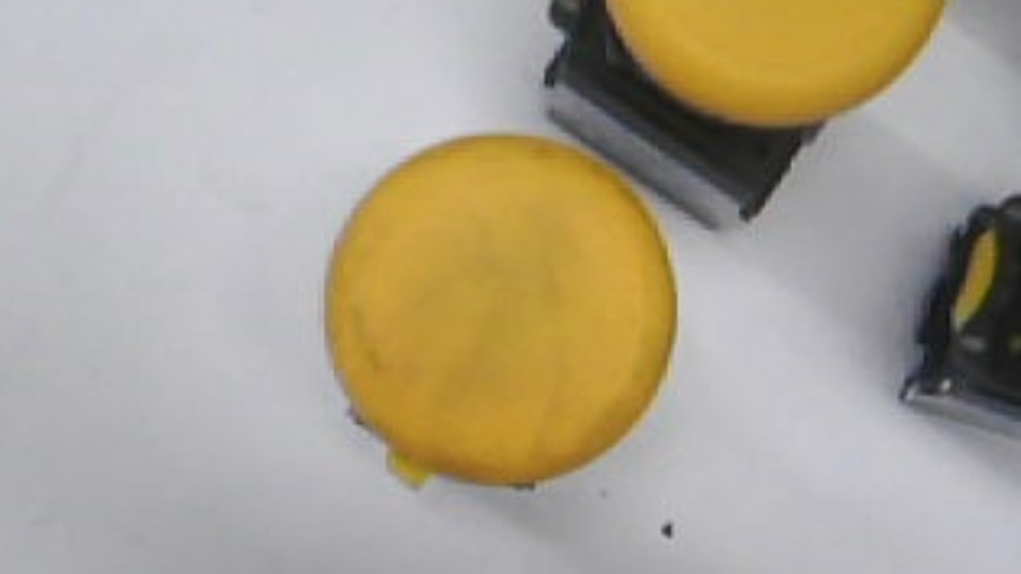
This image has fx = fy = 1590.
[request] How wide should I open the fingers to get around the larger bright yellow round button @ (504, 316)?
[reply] Roughly 3.7 cm
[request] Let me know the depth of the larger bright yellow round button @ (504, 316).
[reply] Roughly 16.9 cm
